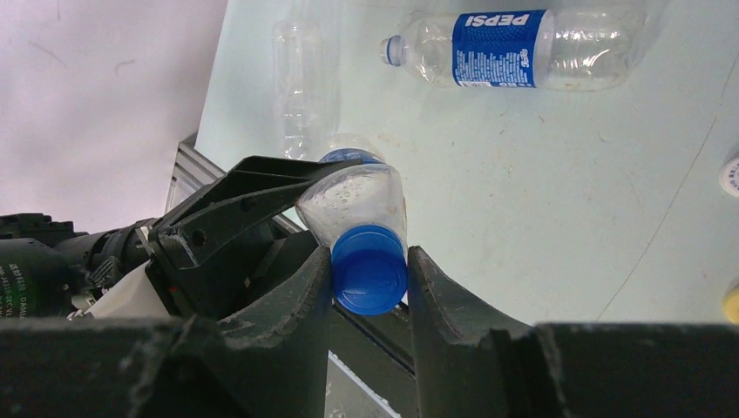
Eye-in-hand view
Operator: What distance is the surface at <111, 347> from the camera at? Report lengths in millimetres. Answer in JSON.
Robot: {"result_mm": 34}
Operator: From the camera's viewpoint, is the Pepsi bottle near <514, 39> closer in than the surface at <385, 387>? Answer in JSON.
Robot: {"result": true}
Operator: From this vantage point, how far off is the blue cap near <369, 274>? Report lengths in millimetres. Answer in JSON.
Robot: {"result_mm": 137}
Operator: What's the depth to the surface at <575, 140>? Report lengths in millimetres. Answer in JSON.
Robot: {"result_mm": 332}
